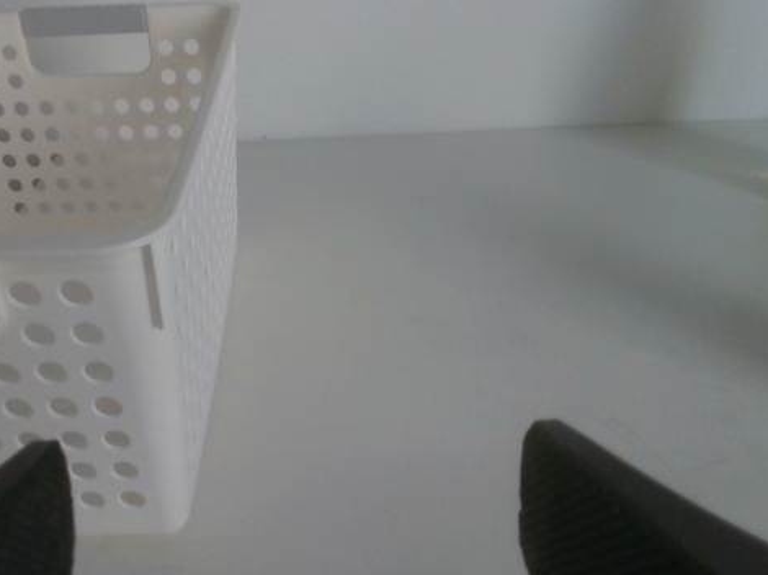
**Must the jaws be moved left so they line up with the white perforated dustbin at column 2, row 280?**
Yes.

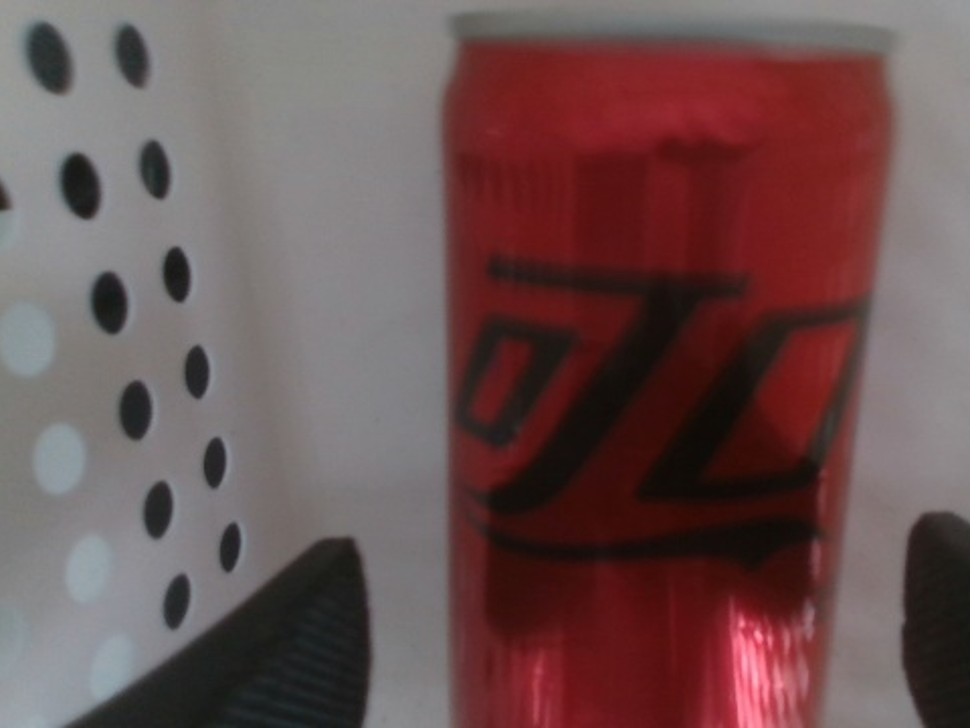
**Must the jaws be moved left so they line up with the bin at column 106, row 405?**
Yes.

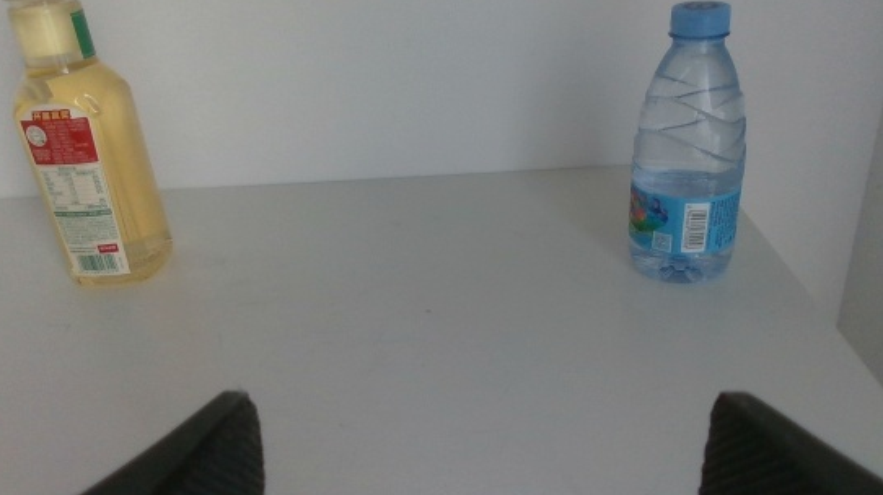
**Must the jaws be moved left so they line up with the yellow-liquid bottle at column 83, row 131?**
Yes.

